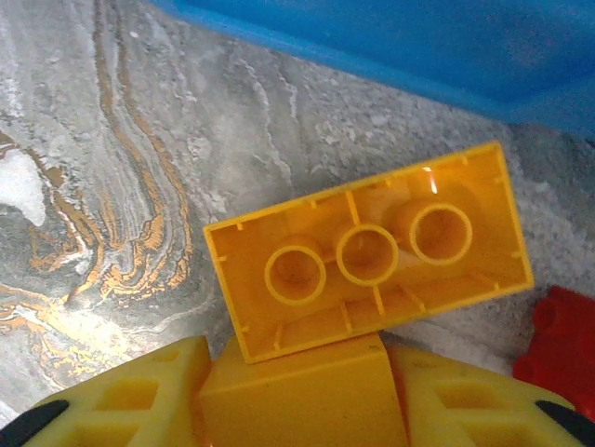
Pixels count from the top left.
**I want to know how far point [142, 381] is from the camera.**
2.8 inches, roughly.

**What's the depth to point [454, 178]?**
Looks like 3.1 inches.

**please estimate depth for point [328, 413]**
Roughly 2.7 inches from the viewpoint.

